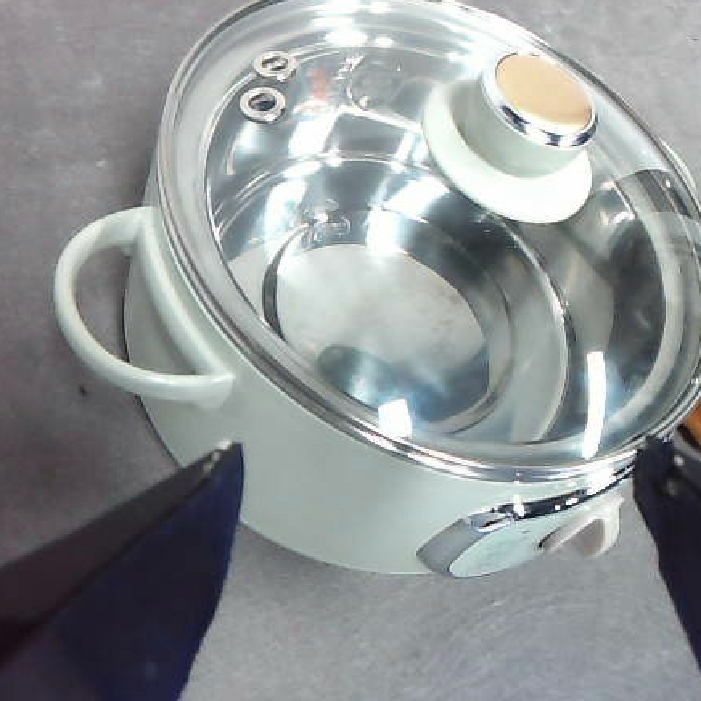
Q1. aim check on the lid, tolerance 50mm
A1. yep

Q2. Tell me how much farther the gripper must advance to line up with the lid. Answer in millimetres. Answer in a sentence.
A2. Along where the gripper points, the separation between its tips and the lid is 295mm.

